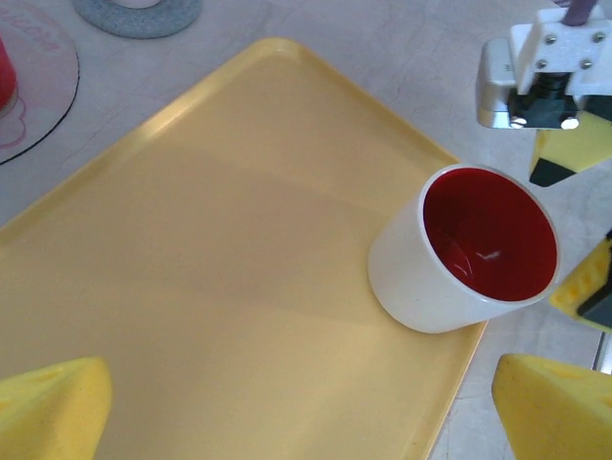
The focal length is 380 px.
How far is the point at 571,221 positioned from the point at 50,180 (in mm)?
410

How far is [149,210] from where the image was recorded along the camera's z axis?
0.248 metres

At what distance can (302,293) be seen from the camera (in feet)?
0.816

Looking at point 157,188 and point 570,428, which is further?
point 157,188

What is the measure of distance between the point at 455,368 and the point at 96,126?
296 millimetres

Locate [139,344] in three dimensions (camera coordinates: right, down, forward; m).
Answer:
(-0.094, 0.065, 0.213)

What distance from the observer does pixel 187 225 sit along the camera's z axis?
0.250 metres

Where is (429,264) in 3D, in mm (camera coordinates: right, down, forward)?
(62, 17, 192)

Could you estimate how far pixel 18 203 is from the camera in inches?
9.15

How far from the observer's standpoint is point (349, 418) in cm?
22.3

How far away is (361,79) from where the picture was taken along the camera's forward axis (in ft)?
1.145

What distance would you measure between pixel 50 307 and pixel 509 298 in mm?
259

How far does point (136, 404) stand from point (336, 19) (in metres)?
0.369

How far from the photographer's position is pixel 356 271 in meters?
0.264

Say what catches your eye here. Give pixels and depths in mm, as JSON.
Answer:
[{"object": "cup", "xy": [450, 280], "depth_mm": 186}]

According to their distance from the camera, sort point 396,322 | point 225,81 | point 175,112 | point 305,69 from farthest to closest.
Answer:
1. point 305,69
2. point 225,81
3. point 175,112
4. point 396,322

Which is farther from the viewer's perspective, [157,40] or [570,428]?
[157,40]

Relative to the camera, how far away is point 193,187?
0.860ft
